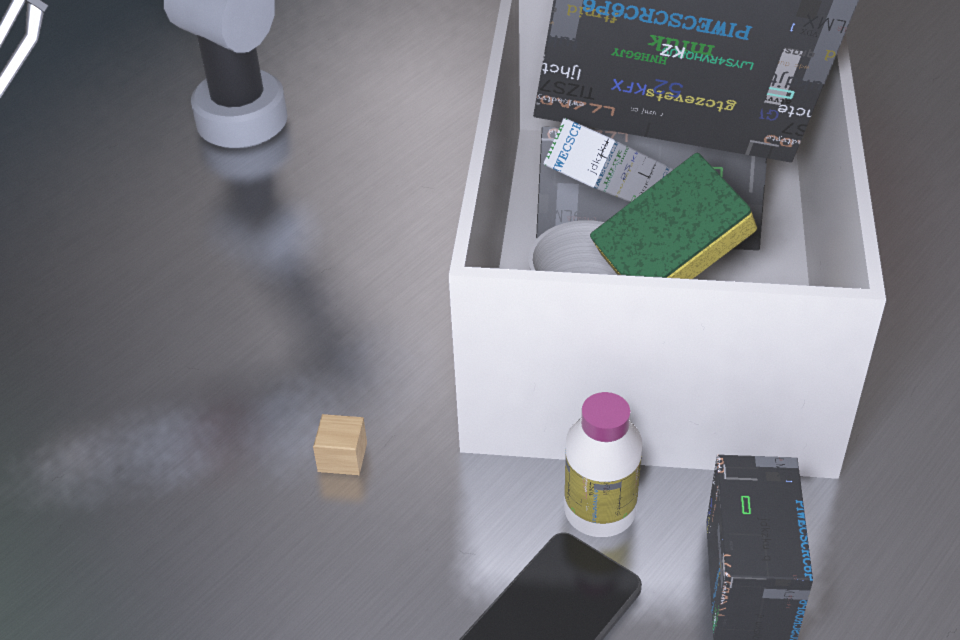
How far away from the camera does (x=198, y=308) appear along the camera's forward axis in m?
1.026

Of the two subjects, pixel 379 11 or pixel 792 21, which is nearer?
pixel 792 21

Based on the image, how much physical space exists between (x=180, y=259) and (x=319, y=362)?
0.172 m

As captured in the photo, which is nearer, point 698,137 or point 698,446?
point 698,446

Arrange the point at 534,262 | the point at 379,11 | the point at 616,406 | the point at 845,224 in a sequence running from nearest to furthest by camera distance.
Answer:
the point at 616,406 → the point at 845,224 → the point at 534,262 → the point at 379,11

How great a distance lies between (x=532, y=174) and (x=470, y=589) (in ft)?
1.377

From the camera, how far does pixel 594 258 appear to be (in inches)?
38.39

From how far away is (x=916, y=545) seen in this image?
0.849m

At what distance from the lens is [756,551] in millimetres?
763

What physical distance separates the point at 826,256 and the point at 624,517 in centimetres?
25.1

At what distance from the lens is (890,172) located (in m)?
1.119

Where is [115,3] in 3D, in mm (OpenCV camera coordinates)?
(-377, -327, 1349)

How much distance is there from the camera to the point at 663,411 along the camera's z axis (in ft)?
2.824

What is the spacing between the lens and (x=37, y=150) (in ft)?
3.859

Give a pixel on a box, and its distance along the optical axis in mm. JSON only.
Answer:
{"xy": [757, 548], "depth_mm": 765}

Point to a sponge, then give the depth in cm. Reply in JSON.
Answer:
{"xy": [676, 225], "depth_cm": 88.0}

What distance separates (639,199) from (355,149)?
35.2 cm

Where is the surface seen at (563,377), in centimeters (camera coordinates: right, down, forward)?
(5.4, 3.7, 84.8)

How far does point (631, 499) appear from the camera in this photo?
0.845m
